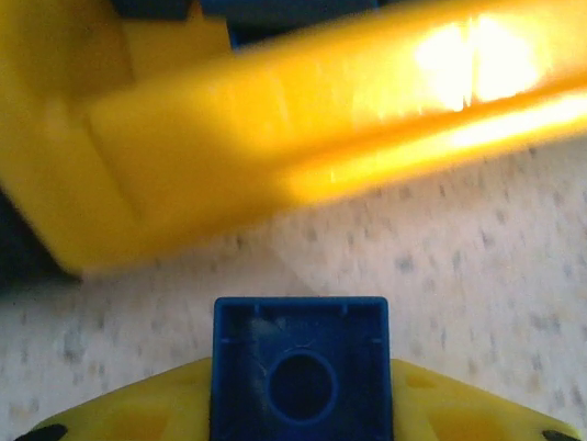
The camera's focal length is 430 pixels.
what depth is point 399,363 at 3.4 in.
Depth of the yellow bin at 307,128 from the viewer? 2.7 in.
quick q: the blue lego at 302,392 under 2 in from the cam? No.
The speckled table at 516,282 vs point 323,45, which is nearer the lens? Point 323,45.
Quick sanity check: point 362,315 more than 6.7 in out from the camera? No.
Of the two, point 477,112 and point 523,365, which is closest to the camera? Point 477,112.
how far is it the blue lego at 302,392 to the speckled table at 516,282 2.3 in.
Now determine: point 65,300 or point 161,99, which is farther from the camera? Point 65,300.
